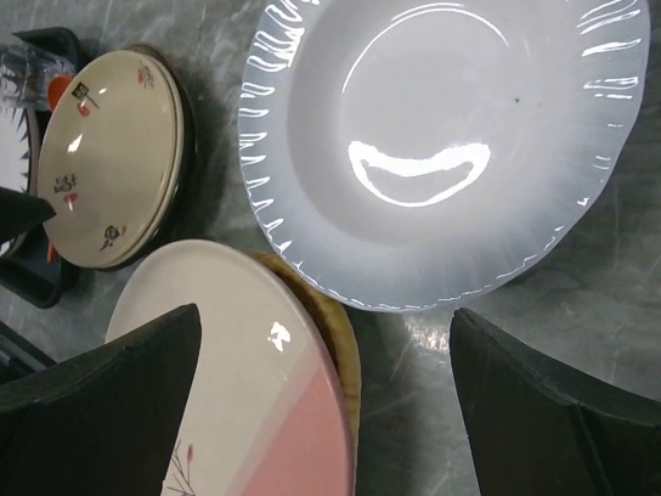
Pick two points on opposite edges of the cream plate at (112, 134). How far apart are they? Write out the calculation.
Physical size ≈ 15.1 cm
Opposite edges: (82, 265), (132, 52)
Size in the image = √((132 − 82)² + (265 − 52)²) = 219 px
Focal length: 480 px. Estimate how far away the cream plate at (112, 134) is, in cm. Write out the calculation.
Distance from the camera = focal length × physical size / size in the image = 480 × 15.1 / 219 = 33.1 cm
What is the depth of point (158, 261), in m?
0.291
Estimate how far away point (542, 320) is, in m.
0.200
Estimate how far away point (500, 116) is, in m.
0.197
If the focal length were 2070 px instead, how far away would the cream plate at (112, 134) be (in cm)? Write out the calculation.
Distance from the camera = focal length × physical size / size in the image = 2070 × 15.1 / 219 = 142.7 cm
